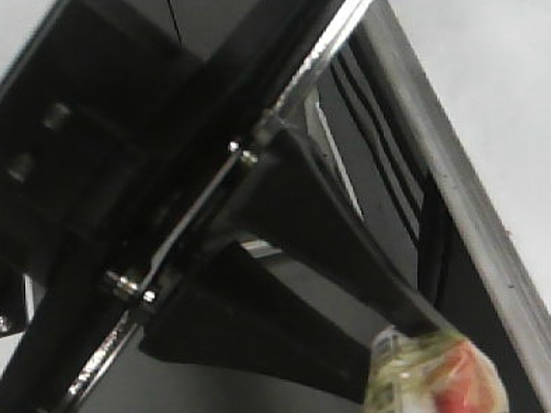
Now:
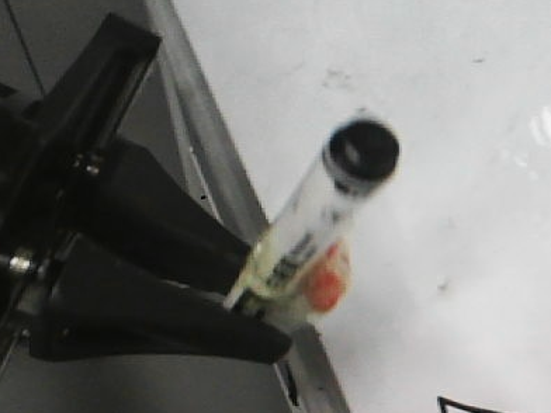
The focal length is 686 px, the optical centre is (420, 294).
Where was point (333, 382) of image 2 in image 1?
[524, 275]
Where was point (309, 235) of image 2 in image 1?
moved
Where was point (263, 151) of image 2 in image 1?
[447, 49]
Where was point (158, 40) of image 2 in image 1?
moved
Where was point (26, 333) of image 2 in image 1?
moved
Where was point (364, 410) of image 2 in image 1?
out of view
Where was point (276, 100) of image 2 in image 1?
out of view
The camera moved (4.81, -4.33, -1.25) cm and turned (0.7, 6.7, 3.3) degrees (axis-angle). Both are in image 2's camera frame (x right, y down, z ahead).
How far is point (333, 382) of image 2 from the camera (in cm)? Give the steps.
In image 1: (524, 275)
Lens distortion: small
With the camera's turn undone = (524, 275) rotated by (-0.7, -6.7, -3.3) degrees = (442, 280)
Disparity in x = 442 - 333 = 109 px
Pixels from centre = 442 - 420 = 22 px
Depth = (focal length * move right - pixels from centre * move ahead) / disparity = (686 * 4.81 - 22 * (-1.25)) / 109 = (3299.66 - (-27.5)) / 109 = 3327.16 / 109 = 30.5 cm
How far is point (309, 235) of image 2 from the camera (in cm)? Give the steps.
In image 1: it moved, so can't triangulate
Depth ~ 17.6 cm
